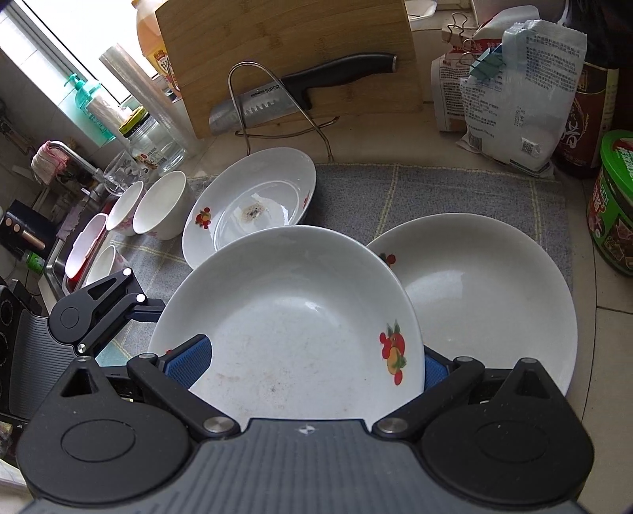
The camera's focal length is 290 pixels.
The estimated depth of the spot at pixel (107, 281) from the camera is 0.191 m.
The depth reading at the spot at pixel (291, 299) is 0.168 m.
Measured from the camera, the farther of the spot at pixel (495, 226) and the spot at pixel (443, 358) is the spot at pixel (495, 226).
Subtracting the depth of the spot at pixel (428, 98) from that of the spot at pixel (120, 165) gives 0.216 m.
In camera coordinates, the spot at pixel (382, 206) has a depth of 0.270 m.
